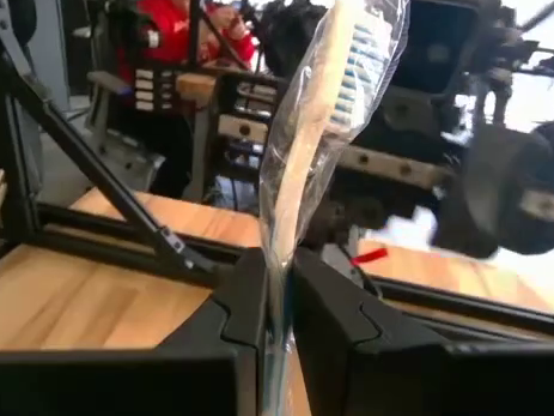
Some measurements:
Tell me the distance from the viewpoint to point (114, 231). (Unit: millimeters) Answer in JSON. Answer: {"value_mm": 511}
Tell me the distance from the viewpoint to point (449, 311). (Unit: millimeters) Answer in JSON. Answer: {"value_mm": 480}
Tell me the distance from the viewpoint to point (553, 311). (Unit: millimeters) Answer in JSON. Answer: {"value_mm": 501}
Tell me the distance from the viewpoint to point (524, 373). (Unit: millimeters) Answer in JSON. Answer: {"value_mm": 37}
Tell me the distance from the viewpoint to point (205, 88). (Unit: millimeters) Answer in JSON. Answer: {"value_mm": 1394}
